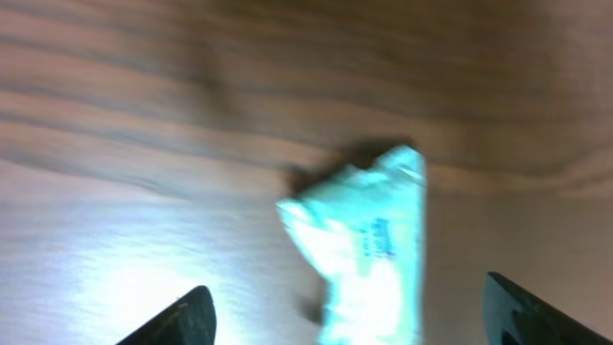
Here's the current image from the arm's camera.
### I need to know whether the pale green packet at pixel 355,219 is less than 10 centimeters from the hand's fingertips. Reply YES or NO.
YES

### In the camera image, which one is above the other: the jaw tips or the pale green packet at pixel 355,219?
the pale green packet at pixel 355,219

